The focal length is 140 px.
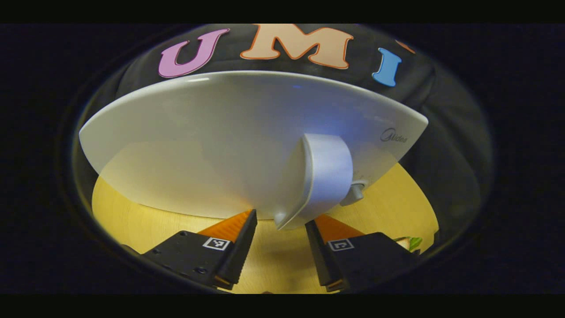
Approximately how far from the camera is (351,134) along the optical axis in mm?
79

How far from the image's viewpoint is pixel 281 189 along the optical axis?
0.118m

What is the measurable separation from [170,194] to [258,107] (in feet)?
0.503

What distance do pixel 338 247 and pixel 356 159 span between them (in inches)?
2.89

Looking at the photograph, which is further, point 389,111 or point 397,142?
point 397,142

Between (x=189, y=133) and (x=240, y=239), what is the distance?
3.55 inches

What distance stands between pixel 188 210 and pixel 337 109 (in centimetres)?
22.3

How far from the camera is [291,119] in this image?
0.226 feet

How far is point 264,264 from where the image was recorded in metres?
0.153

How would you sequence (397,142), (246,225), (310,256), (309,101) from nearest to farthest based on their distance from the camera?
(309,101), (397,142), (246,225), (310,256)

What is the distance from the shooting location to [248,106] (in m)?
0.061

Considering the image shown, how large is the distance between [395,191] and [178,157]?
0.449m

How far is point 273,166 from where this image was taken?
9.4 cm

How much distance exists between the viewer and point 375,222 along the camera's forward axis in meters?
0.224

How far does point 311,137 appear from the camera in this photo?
0.241 feet

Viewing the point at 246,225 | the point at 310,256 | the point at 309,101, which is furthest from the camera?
the point at 310,256

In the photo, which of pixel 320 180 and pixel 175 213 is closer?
pixel 320 180

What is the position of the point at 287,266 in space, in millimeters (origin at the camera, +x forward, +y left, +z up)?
(155, -7, -178)

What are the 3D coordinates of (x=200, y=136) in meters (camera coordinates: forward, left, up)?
(0.072, 0.048, 0.017)

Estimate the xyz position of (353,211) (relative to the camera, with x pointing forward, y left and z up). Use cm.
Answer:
(24.3, -14.3, -11.4)

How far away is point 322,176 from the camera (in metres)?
0.062

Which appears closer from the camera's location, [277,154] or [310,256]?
[277,154]

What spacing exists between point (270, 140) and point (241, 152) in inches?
0.82
